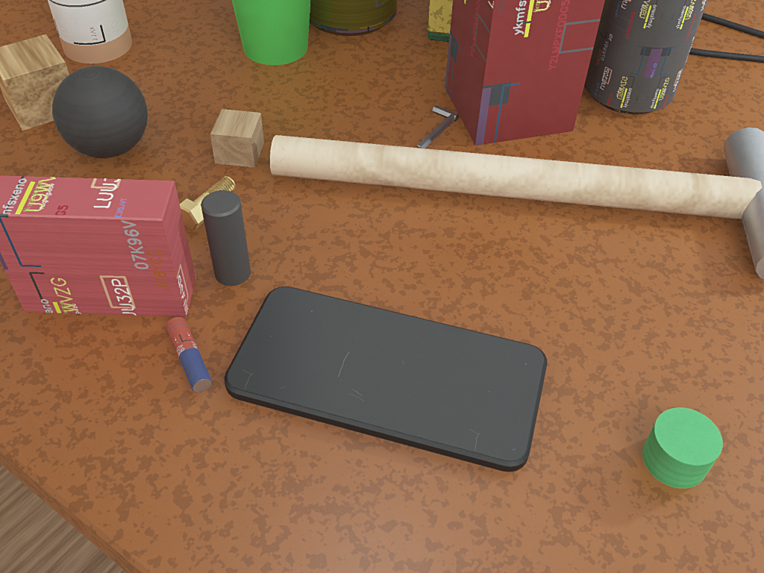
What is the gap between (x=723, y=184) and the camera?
18.57 inches

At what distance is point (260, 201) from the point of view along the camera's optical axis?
491 millimetres

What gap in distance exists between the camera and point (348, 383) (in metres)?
0.39

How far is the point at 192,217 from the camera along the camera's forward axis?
0.46 metres

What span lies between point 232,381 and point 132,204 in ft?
0.32

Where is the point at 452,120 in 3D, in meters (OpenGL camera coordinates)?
(0.048, 0.114, -0.545)

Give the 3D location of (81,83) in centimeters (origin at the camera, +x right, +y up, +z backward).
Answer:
(-17.9, 12.1, -47.5)

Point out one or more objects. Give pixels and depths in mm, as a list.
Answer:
- phone (392,377): 394 mm
- ball (99,112): 475 mm

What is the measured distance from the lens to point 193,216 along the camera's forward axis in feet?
1.52

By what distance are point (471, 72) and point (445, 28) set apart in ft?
0.37

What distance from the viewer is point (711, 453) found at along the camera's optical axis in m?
0.35

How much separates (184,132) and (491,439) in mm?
302

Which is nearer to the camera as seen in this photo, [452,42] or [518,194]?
[518,194]

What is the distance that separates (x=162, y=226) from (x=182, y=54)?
0.883 ft

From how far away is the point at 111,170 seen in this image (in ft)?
1.67

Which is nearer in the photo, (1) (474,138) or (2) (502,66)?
(2) (502,66)

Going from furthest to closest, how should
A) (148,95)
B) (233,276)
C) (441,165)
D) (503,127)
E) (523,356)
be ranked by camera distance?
(148,95), (503,127), (441,165), (233,276), (523,356)

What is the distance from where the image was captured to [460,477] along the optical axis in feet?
1.20
